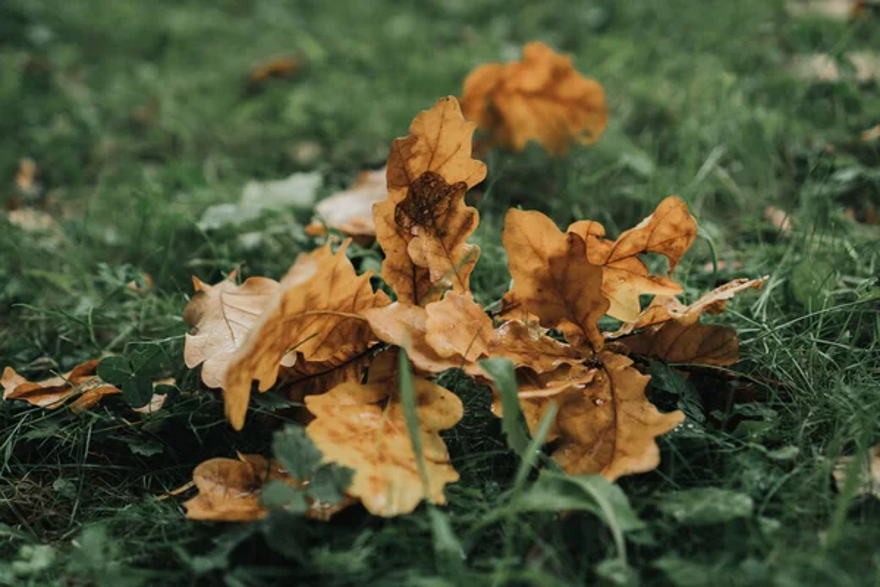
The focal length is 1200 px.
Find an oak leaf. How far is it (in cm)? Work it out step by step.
Position in the image: (464, 336)
Edge pixels: (364, 316), (578, 355)
Size in the image = sqrt((578 - 364)^2 + (355 - 316)^2) = 218 px
Actual size ≈ 9.6 cm
Depth = focal length * actual size / size in the image = 1200 * 9.6 / 218 = 52.8 cm
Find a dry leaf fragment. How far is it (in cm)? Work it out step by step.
Position in the image: (430, 207)
Edge pixels: (418, 303), (443, 99)
Size in the image = sqrt((443 - 418)^2 + (303 - 99)^2) = 206 px
Actual size ≈ 9.5 cm
Depth = focal length * actual size / size in the image = 1200 * 9.5 / 206 = 55.3 cm
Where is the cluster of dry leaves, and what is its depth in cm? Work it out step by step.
Position in the image: (455, 330)
Edge pixels: (187, 348), (759, 282)
Size in the image = sqrt((759 - 187)^2 + (348 - 282)^2) = 576 px
Actual size ≈ 25.8 cm
Depth = focal length * actual size / size in the image = 1200 * 25.8 / 576 = 53.8 cm
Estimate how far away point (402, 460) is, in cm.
49.9
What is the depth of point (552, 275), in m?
0.537
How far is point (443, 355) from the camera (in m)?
0.517
